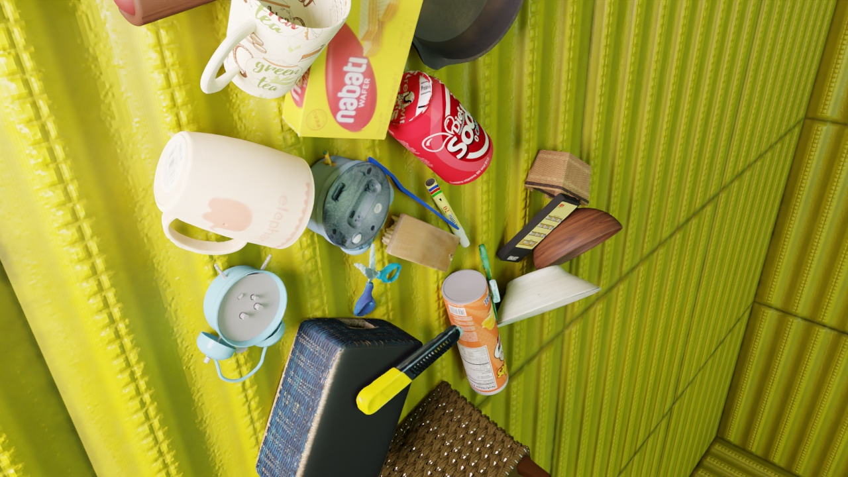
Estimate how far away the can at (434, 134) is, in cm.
66.3
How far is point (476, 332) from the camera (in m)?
0.84
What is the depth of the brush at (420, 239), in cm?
72.9
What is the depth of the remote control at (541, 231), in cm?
89.3
